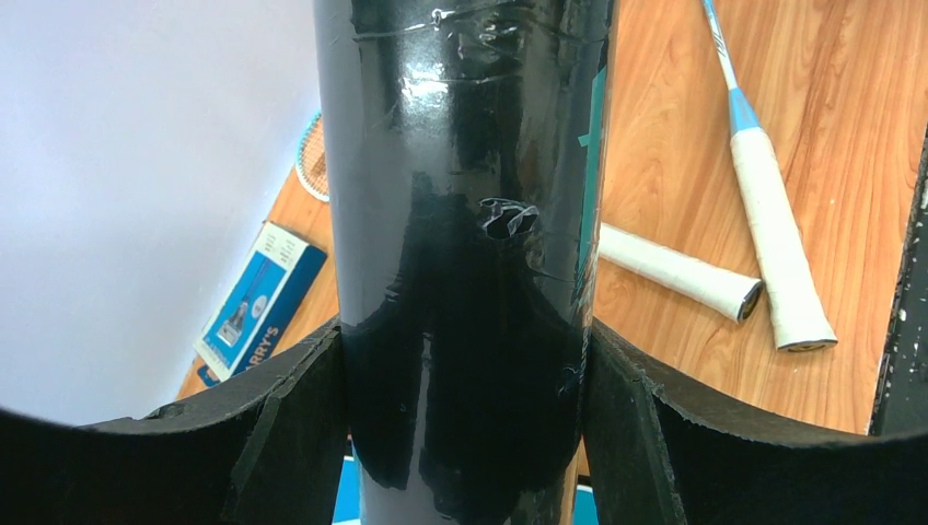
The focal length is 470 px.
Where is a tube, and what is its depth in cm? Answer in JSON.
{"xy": [462, 88], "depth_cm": 8.3}
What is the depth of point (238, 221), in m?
0.691
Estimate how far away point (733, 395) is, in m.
0.301
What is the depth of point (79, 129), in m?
0.538
